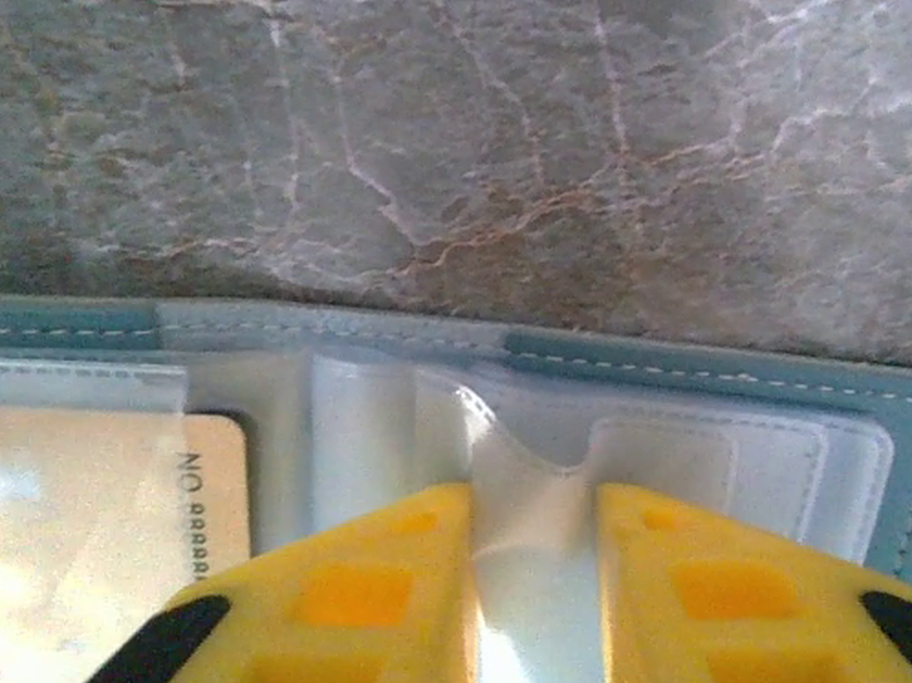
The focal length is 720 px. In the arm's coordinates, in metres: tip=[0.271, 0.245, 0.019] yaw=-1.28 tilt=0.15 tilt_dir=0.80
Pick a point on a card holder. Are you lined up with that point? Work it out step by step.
Card holder: at (716, 365)
Where the gripper would land: (543, 516)
Offset right in the image ≈ 0.022 m
Offset up in the image ≈ 0.020 m
Image right, in the arm's axes = (cos(yaw), sin(yaw)) = (cos(-1.28), sin(-1.28)) = (0.287, -0.958)
Image up, in the arm's axes = (-sin(yaw), cos(yaw)) = (0.958, 0.287)
Move = offset right × image right + offset up × image up = 0.022 × (0.287, -0.958) + 0.020 × (0.958, 0.287) = (0.025, -0.015) m
New position = tip + move = (0.271, 0.245) + (0.025, -0.015) = (0.296, 0.230) m
Length of the move = √(0.025² + (-0.015)²) = 0.029 m
Lined up (within 0.02 m)? 0.029 ≥ 0.02, so no
